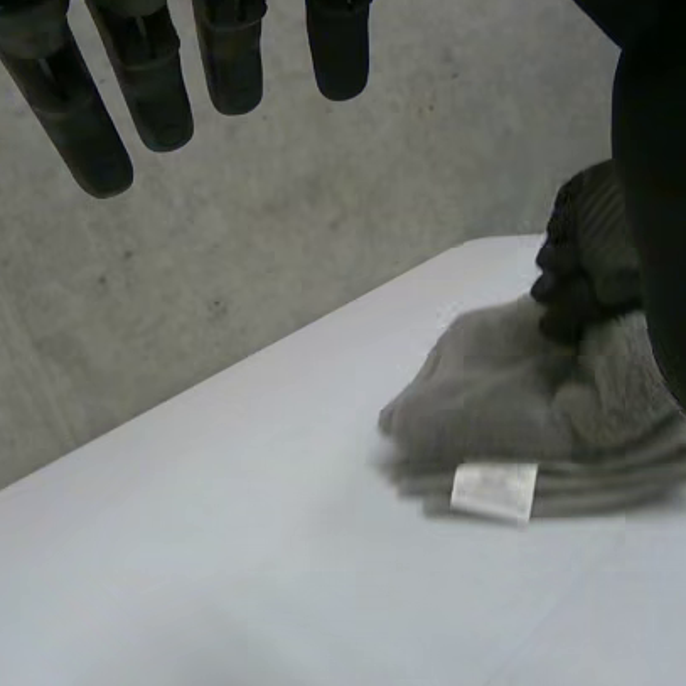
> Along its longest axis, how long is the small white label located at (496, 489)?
Judging from the image, the small white label located at (496, 489) is about 0.050 m long.
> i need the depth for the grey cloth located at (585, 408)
The distance from the camera to the grey cloth located at (585, 408) is 0.375 m.
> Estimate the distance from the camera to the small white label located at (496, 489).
Seen from the camera, the small white label located at (496, 489) lies at a depth of 0.390 m.
